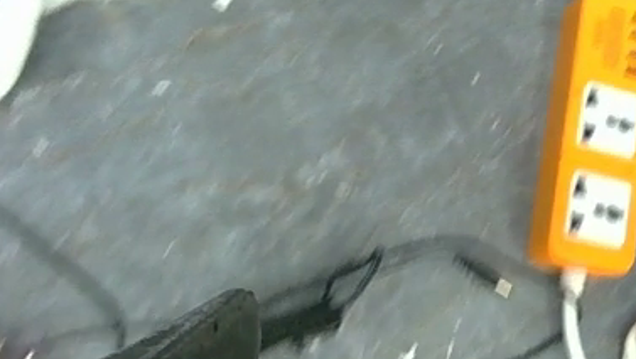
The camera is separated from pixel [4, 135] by 366 millimetres.
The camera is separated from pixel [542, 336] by 371 millimetres.
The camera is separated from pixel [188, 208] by 367 millimetres.
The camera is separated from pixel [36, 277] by 355 millimetres.
